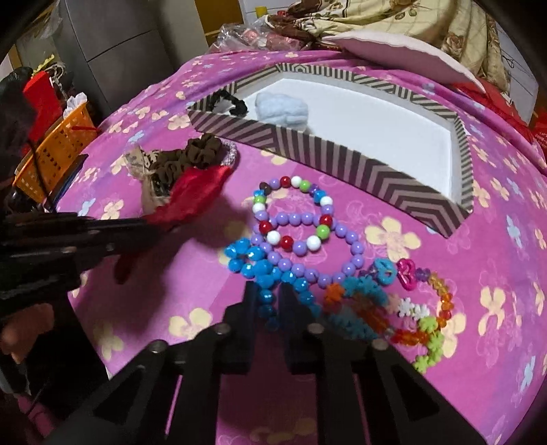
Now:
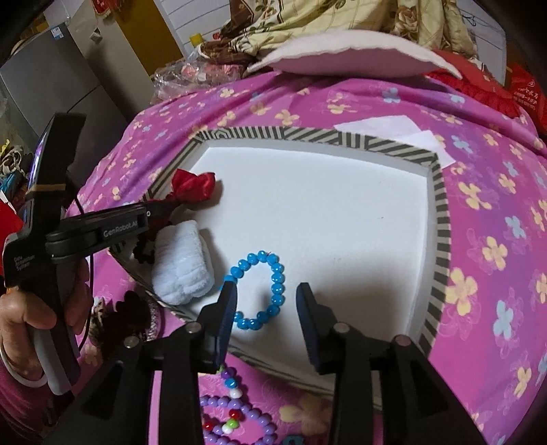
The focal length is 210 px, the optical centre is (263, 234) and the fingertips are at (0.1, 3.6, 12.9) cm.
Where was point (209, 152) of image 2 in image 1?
[283, 81]
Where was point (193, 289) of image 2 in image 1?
[294, 119]
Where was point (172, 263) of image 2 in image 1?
[281, 100]
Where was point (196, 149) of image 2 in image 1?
[273, 75]
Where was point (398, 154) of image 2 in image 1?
[432, 109]
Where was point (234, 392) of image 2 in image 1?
[326, 200]
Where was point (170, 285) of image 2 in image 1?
[279, 109]
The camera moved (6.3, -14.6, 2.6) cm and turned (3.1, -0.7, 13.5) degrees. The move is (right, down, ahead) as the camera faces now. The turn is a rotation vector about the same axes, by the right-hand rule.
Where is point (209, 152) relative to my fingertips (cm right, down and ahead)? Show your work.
In image 1: (283, 81)
Lens distortion: too large to triangulate
Depth: about 30.8 cm
Right of the camera: about -8.6 cm
Down from the camera: about -12.9 cm
From the fingertips = (right, down, depth) - fingertips = (-8.6, -12.9, 30.8) - (0.1, 3.6, 12.9) = (-8.7, -16.5, 17.9) cm
Between the fingers? no
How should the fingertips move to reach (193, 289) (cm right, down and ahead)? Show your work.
In image 1: (294, 119)
Lens distortion: too large to triangulate
Depth: about 15.3 cm
Right of the camera: about -5.5 cm
Down from the camera: about 4.3 cm
From the fingertips = (right, down, depth) - fingertips = (-5.5, 4.3, 15.3) - (0.1, 3.6, 12.9) = (-5.6, 0.7, 2.4) cm
Between the fingers? no
